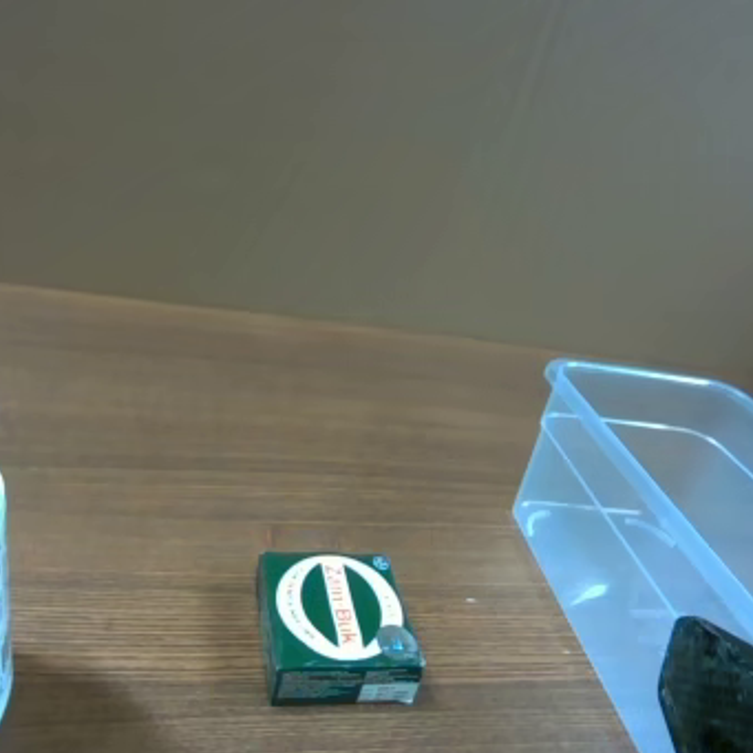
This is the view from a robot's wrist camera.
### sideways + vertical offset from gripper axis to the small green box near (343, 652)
Right by 0.8 cm / down by 14.6 cm.

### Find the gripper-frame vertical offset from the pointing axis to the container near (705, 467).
Down by 15.6 cm.

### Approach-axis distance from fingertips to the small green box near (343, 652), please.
14.3 cm.

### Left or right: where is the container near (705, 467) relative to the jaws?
Right.

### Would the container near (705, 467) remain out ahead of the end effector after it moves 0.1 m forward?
Yes.

